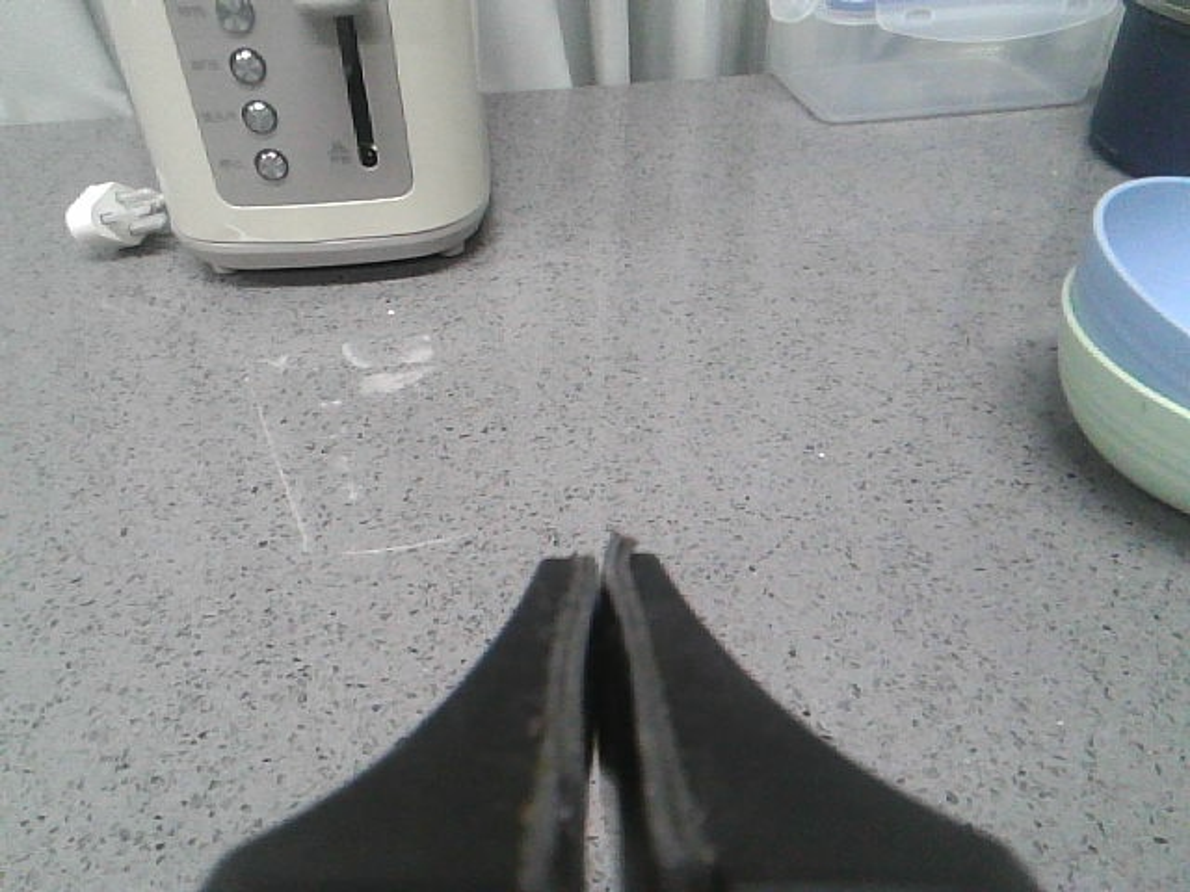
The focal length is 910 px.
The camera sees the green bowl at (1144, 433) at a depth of 27.8 cm.
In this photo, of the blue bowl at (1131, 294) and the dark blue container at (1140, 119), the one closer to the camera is the blue bowl.
